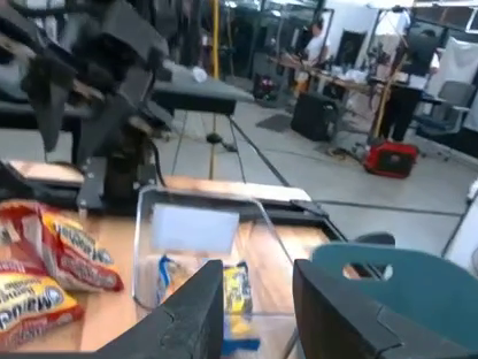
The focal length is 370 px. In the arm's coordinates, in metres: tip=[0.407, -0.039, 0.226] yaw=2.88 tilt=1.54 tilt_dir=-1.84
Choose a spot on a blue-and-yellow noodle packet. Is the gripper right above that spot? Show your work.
Blue-and-yellow noodle packet: at (241, 338)
Spot straight below the gripper: below the image
Error right in the image: about 0.043 m
Error up in the image: about 0.199 m
Image right, in the arm's axes = (cos(yaw), sin(yaw)) = (cos(2.88), sin(2.88)) = (-0.966, 0.259)
Image up, in the arm's axes = (-sin(yaw), cos(yaw)) = (-0.259, -0.966)
Move = error right * image right + error up * image up = 0.043 * (-0.966, 0.259) + 0.199 * (-0.259, -0.966) = (-0.093, -0.181) m
Goal = tip + move = (0.407, -0.039) + (-0.093, -0.181) = (0.314, -0.220) m
Distance to move = sqrt((-0.093)^2 + (-0.181)^2) = 0.203 m
Lined up (within 0.02 m)? 0.203 >= 0.02, so no
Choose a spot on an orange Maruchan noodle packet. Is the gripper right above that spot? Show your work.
Orange Maruchan noodle packet: at (77, 260)
Spot straight below the gripper: below the image
Error right in the image: about -0.138 m
Error up in the image: about 0.246 m
Image right, in the arm's axes = (cos(yaw), sin(yaw)) = (cos(2.88), sin(2.88)) = (-0.966, 0.259)
Image up, in the arm's axes = (-sin(yaw), cos(yaw)) = (-0.259, -0.966)
Move = error right * image right + error up * image up = -0.138 * (-0.966, 0.259) + 0.246 * (-0.259, -0.966) = (0.070, -0.273) m
Goal = tip + move = (0.407, -0.039) + (0.070, -0.273) = (0.477, -0.312) m
Distance to move = sqrt(0.070^2 + (-0.273)^2) = 0.282 m
Lined up (within 0.02 m)? 0.282 >= 0.02, so no
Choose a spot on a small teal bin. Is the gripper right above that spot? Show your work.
Small teal bin: at (430, 292)
Spot straight below the gripper: below the image
Error right in the image: about 0.249 m
Error up in the image: about 0.250 m
Image right, in the arm's axes = (cos(yaw), sin(yaw)) = (cos(2.88), sin(2.88)) = (-0.966, 0.259)
Image up, in the arm's axes = (-sin(yaw), cos(yaw)) = (-0.259, -0.966)
Move = error right * image right + error up * image up = 0.249 * (-0.966, 0.259) + 0.250 * (-0.259, -0.966) = (-0.305, -0.177) m
Goal = tip + move = (0.407, -0.039) + (-0.305, -0.177) = (0.102, -0.216) m
Distance to move = sqrt((-0.305)^2 + (-0.177)^2) = 0.353 m
Lined up (within 0.02 m)? 0.353 >= 0.02, so no
